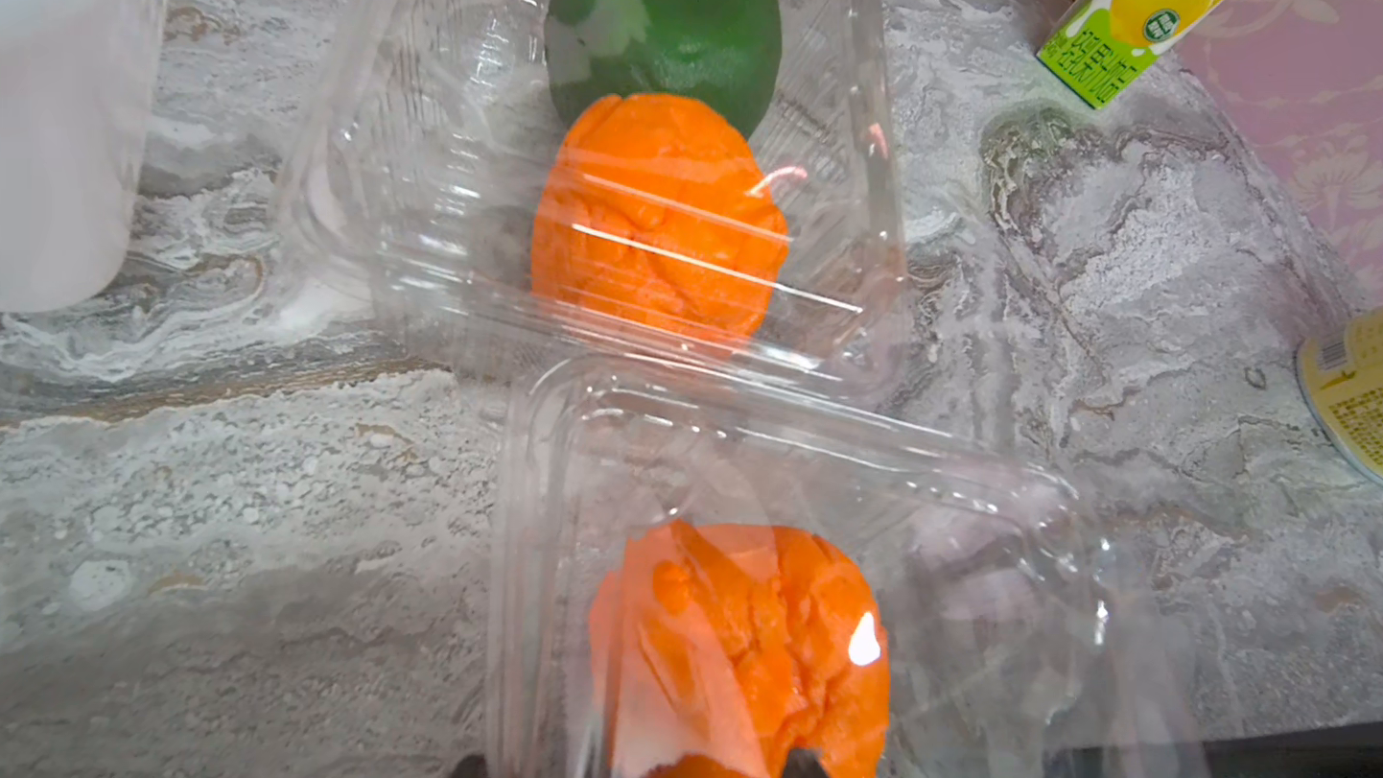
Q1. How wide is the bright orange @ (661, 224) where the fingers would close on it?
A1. 0.061 metres

